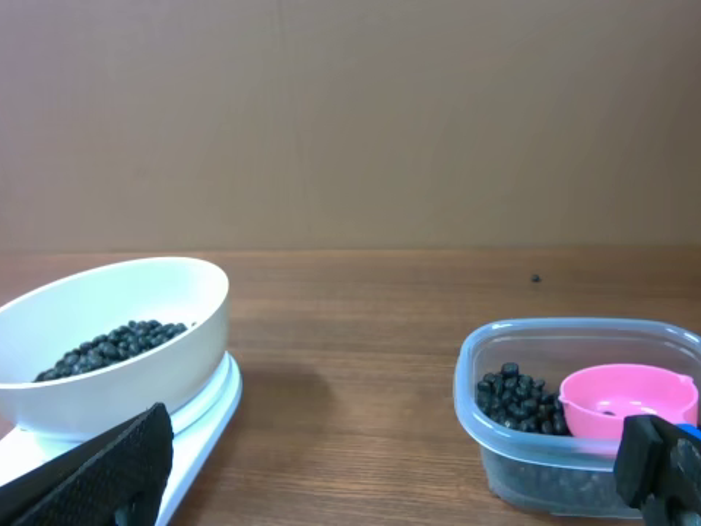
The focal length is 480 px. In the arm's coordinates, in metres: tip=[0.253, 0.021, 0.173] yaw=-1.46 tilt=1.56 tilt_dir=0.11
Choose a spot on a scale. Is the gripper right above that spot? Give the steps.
Scale: pixel (22, 450)
Going straight down, the gripper lands: below the picture
Error right in the picture: about -0.273 m
Error up in the picture: about 0.163 m
Picture right, in the arm's axes = (cos(yaw), sin(yaw)) = (cos(-1.46), sin(-1.46)) = (0.111, -0.994)
Picture up, in the arm's axes = (-sin(yaw), cos(yaw)) = (0.994, 0.111)
Move = error right * picture right + error up * picture up = -0.273 * (0.111, -0.994) + 0.163 * (0.994, 0.111) = (0.132, 0.289) m
New position = tip + move = (0.253, 0.021) + (0.132, 0.289) = (0.385, 0.310) m
Distance to move = sqrt(0.132^2 + 0.289^2) = 0.318 m
Lined up (within 0.02 m)? 0.318 >= 0.02, so no
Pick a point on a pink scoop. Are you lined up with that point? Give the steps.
Pink scoop: pixel (614, 392)
Going straight down, the gripper lands: below the picture
Error right in the picture: about 0.125 m
Error up in the picture: about 0.166 m
Picture right, in the arm's axes = (cos(yaw), sin(yaw)) = (cos(-1.46), sin(-1.46)) = (0.111, -0.994)
Picture up, in the arm's axes = (-sin(yaw), cos(yaw)) = (0.994, 0.111)
Move = error right * picture right + error up * picture up = 0.125 * (0.111, -0.994) + 0.166 * (0.994, 0.111) = (0.179, -0.106) m
New position = tip + move = (0.253, 0.021) + (0.179, -0.106) = (0.432, -0.085) m
Distance to move = sqrt(0.179^2 + (-0.106)^2) = 0.208 m
Lined up (within 0.02 m)? 0.208 >= 0.02, so no
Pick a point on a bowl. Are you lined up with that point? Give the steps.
Bowl: pixel (165, 290)
Going straight down, the gripper lands: below the picture
Error right in the picture: about -0.211 m
Error up in the picture: about 0.282 m
Picture right, in the arm's axes = (cos(yaw), sin(yaw)) = (cos(-1.46), sin(-1.46)) = (0.111, -0.994)
Picture up, in the arm's axes = (-sin(yaw), cos(yaw)) = (0.994, 0.111)
Move = error right * picture right + error up * picture up = -0.211 * (0.111, -0.994) + 0.282 * (0.994, 0.111) = (0.257, 0.241) m
New position = tip + move = (0.253, 0.021) + (0.257, 0.241) = (0.510, 0.262) m
Distance to move = sqrt(0.257^2 + 0.241^2) = 0.352 m
Lined up (within 0.02 m)? 0.352 >= 0.02, so no
